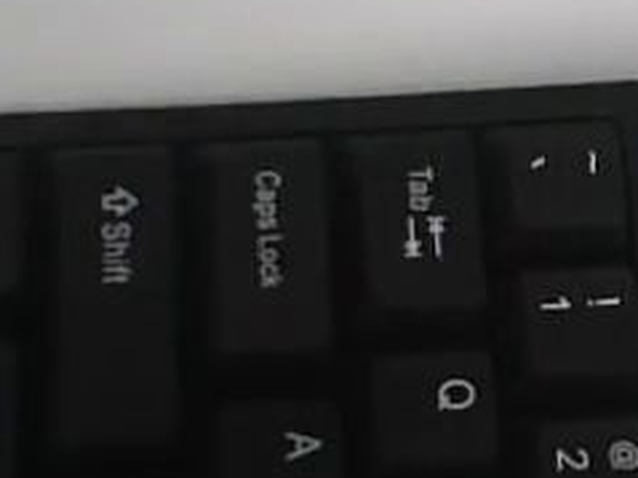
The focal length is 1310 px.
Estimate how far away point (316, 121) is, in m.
0.171
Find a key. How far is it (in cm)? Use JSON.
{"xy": [116, 265], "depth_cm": 16.1}
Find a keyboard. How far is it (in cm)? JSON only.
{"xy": [78, 353], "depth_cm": 15.8}
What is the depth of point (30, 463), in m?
0.155
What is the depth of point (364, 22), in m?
0.194
